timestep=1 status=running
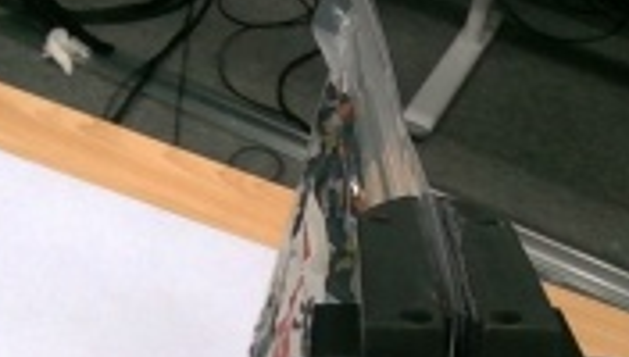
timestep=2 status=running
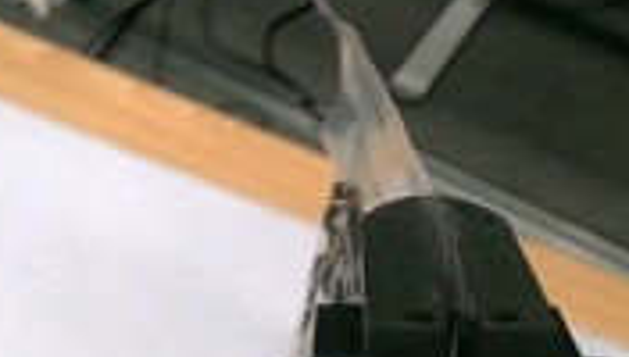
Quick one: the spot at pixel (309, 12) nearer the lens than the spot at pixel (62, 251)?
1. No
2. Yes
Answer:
1
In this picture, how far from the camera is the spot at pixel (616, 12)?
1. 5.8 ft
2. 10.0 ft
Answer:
1
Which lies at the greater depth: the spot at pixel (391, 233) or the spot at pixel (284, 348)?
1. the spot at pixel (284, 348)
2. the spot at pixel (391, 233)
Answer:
1
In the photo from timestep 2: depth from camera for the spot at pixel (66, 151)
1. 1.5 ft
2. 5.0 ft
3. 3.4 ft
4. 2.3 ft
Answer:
1
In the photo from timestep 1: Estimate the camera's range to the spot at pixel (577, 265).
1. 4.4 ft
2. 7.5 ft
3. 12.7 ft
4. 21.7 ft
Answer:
1
